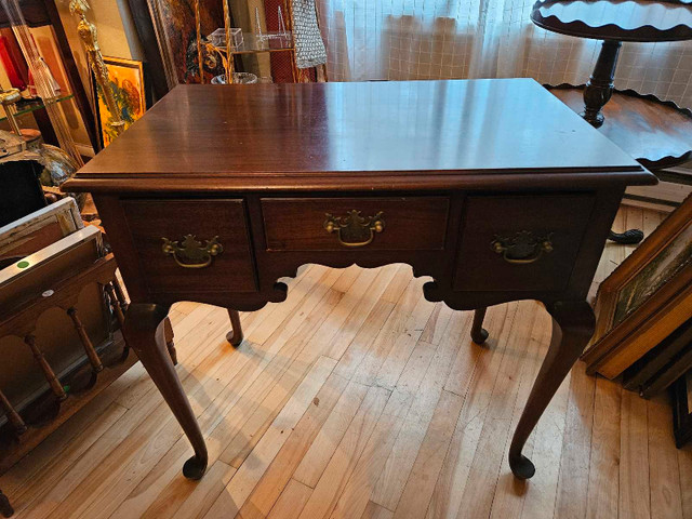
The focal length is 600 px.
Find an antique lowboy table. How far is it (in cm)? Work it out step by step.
Pixel: (359, 204)
Endpoints: (65, 187), (653, 183)
Size in pixels = √((653 - 65)² + (187 - 183)²) = 588 px
True size ≈ 86.5 cm
Distance = focal length × true size / size in pixels = 600 × 86.5 / 588 = 88.3 cm
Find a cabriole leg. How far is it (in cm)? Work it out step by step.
Pixel: (553, 372)
Endpoints: (514, 474), (581, 301)
Size in pixels = √((581 - 514)² + (474 - 301)²) = 186 px
True size ≈ 30.5 cm
Distance = focal length × true size / size in pixels = 600 × 30.5 / 186 = 98.4 cm
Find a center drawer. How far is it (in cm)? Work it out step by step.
Pixel: (355, 223)
Endpoints: (264, 223), (446, 223)
Size in pixels = 446 - 264 = 182 px
True size ≈ 26.1 cm
Distance = focal length × true size / size in pixels = 600 × 26.1 / 182 = 86.0 cm
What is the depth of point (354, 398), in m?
1.36
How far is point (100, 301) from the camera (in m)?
1.29
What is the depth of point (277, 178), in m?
0.81
